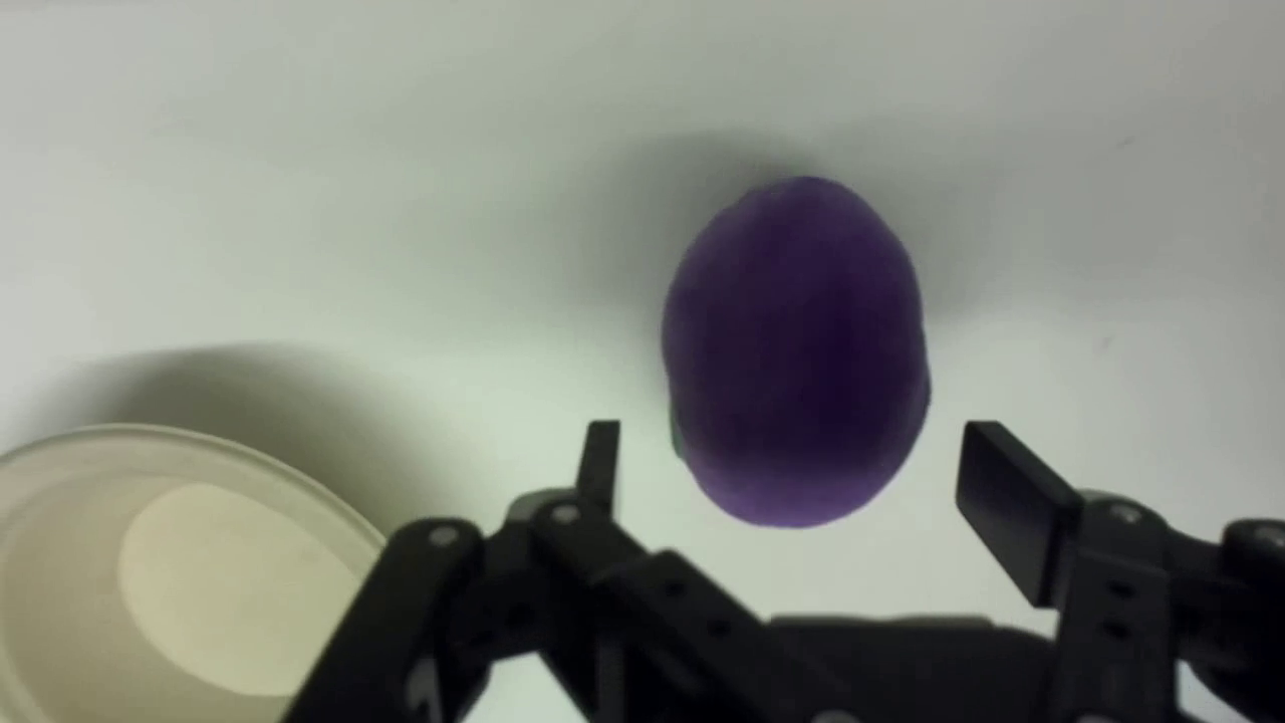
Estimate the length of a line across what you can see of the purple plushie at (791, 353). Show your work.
True size ≈ 5.8 cm
Opposite edges: (666, 368), (925, 337)
Size in pixels = √((925 − 666)² + (368 − 337)²) = 261 px
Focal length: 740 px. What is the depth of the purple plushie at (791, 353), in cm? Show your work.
Depth = focal length × true size / size in pixels = 740 × 5.8 / 261 = 16.4 cm
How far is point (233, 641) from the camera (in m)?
0.26
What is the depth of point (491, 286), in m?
0.22
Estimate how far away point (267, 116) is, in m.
0.20
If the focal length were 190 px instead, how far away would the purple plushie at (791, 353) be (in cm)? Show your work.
Depth = focal length × true size / size in pixels = 190 × 5.8 / 261 = 4.2 cm
